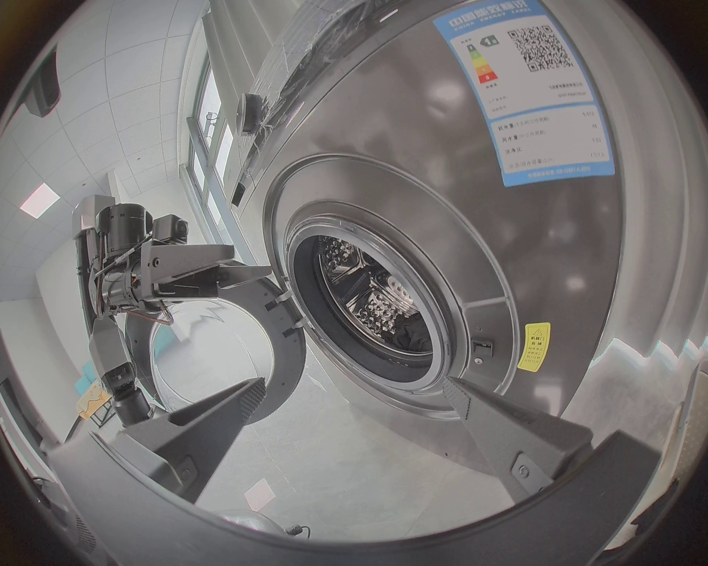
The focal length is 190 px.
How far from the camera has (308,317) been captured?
1.402ft

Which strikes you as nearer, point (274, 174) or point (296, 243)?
point (274, 174)

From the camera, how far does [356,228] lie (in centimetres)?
18.9

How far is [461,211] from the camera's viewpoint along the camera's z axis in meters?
0.110

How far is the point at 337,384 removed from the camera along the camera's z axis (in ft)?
1.984

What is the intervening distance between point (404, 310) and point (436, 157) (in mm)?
555

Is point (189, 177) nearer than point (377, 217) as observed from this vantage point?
No

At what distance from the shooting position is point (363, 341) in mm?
438

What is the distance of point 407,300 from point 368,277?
6.10 inches

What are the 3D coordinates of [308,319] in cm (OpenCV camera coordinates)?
(-11.0, 8.9, 45.4)

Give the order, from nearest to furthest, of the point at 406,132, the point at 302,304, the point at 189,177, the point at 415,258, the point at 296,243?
1. the point at 406,132
2. the point at 415,258
3. the point at 296,243
4. the point at 302,304
5. the point at 189,177

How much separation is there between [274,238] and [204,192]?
357.8 centimetres

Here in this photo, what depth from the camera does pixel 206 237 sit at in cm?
291.9

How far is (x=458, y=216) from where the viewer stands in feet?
0.372

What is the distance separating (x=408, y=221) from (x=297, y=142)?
140 mm

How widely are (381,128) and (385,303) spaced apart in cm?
55.0

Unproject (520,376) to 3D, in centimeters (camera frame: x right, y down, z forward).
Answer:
(15.2, 8.5, 12.9)

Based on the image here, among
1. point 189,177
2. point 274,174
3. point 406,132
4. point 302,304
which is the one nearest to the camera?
point 406,132

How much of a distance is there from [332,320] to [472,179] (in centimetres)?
40.0

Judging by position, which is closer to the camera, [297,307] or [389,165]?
[389,165]

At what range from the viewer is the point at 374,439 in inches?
19.42

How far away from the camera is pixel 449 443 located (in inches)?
11.44

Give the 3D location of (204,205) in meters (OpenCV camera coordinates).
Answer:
(-2.665, -1.394, 2.740)
